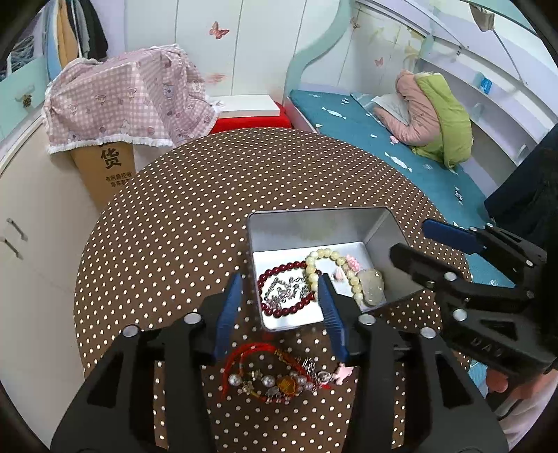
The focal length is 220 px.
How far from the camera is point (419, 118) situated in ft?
3.117

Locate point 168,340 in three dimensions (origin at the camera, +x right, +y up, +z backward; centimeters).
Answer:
(-3.9, -4.1, -6.0)

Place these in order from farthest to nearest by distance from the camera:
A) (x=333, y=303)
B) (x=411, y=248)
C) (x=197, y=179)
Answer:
(x=197, y=179), (x=411, y=248), (x=333, y=303)

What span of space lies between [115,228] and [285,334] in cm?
23.6

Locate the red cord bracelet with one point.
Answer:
(269, 376)

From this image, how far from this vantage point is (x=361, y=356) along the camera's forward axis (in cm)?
6.2

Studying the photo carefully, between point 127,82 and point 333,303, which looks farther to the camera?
point 127,82

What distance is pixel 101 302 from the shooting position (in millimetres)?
158

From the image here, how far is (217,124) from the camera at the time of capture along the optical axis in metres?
1.101

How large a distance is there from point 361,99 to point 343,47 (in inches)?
17.52

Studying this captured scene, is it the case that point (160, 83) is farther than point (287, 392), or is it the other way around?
point (160, 83)

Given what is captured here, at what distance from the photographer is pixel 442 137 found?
90.5 cm

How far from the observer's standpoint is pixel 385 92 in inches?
56.06

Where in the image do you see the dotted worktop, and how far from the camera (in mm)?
(174, 209), 246 mm

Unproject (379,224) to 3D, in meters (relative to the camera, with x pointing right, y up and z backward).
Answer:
(0.109, -0.001, -0.212)

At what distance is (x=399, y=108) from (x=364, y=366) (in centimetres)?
151.0

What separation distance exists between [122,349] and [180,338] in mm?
24

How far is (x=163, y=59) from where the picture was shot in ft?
2.202

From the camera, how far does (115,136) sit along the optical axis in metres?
0.612
